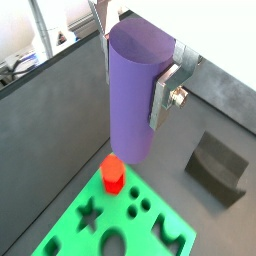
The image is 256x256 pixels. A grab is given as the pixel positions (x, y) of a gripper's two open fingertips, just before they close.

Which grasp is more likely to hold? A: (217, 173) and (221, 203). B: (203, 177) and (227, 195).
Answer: A

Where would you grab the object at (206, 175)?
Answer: [[197, 183], [209, 167]]

